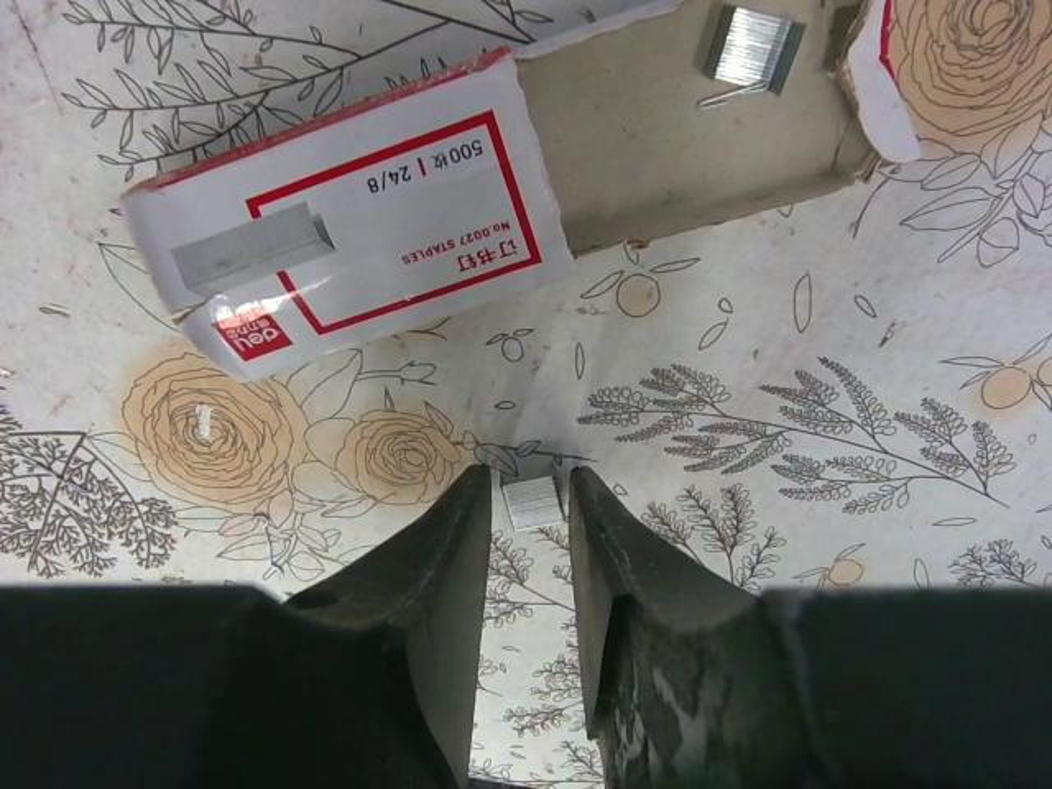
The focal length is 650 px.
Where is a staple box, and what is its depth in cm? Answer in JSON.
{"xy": [387, 206], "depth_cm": 10.4}
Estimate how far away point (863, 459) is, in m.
0.154
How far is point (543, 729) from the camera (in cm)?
19.8
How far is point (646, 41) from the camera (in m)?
0.108
